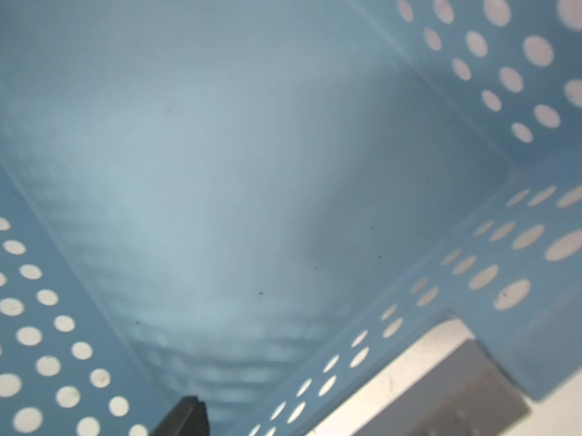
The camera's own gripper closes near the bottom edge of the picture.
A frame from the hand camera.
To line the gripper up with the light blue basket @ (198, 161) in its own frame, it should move 53 millimetres to the left and 42 millimetres up.
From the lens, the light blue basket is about 160 millimetres away.
